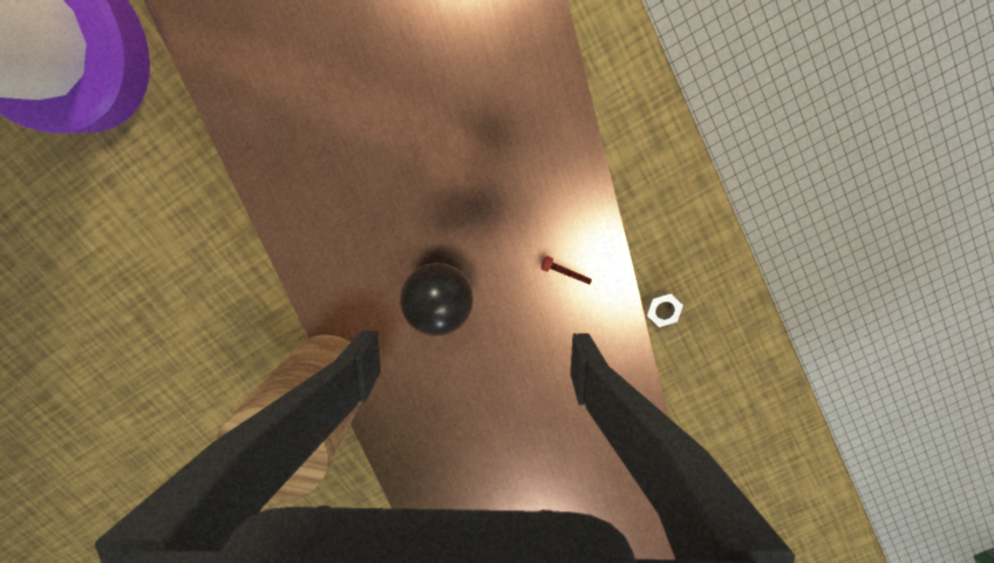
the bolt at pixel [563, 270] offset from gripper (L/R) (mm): 47 right
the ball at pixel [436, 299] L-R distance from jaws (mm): 25 left
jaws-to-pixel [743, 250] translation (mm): 159 right, 8 up, 123 forward
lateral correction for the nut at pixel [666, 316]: right
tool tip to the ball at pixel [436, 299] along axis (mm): 76
